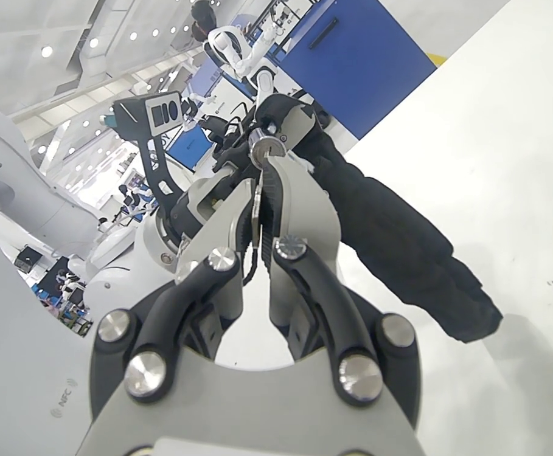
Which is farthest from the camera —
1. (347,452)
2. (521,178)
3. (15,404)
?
(521,178)

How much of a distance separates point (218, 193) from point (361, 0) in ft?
3.640

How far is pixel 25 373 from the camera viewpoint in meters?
0.289

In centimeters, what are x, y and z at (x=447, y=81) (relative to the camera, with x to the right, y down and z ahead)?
(33.7, -28.2, 55.1)

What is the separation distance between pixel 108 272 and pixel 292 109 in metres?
0.222

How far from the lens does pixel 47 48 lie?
3.507 meters

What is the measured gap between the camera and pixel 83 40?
4.149 m

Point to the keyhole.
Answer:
[266,149]

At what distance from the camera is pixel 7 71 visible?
318.3cm

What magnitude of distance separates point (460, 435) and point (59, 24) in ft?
17.788

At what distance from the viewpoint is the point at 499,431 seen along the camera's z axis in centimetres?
25.7

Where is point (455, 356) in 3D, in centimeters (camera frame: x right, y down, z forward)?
(17.2, 12.1, 31.1)

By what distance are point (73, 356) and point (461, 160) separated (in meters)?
0.573

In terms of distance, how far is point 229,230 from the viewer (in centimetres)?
9.9

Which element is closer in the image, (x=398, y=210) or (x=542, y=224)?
(x=398, y=210)

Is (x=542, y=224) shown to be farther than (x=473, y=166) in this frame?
No

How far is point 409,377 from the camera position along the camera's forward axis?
0.071 meters

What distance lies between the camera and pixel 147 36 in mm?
4926
